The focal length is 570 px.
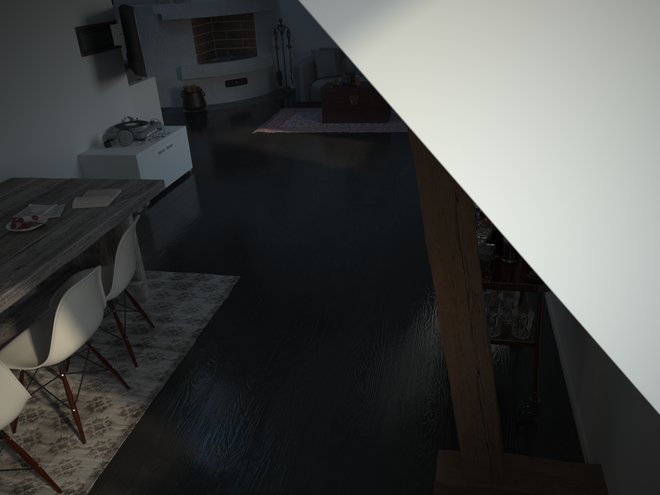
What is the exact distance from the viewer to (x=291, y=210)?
5153 millimetres

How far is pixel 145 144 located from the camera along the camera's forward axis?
5563 millimetres

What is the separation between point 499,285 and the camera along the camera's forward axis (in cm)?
235

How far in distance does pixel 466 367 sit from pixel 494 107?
4.38 feet

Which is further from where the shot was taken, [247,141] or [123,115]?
[247,141]

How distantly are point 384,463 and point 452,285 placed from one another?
105 centimetres

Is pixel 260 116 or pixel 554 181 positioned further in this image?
pixel 260 116

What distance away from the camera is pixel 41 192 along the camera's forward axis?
3576mm

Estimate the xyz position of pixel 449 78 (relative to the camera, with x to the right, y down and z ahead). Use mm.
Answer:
(161, -227, 768)

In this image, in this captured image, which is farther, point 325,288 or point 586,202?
point 325,288

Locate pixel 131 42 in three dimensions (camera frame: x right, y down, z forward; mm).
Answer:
(-1864, -1931, 5375)

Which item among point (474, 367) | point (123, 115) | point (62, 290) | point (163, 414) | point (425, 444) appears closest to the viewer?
point (474, 367)

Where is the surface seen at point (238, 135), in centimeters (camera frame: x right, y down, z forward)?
(-122, -150, 767)

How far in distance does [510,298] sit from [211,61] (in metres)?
8.17

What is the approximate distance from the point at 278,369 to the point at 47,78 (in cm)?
352

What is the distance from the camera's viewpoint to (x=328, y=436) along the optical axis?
8.63 feet

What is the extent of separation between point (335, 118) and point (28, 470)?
626 cm

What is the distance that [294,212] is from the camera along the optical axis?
5106 millimetres

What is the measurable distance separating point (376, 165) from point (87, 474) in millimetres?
4426

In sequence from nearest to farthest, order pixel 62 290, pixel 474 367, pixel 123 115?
pixel 474 367, pixel 62 290, pixel 123 115

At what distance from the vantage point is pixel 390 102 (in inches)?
31.4

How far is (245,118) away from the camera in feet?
28.0

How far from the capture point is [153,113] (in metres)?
6.70
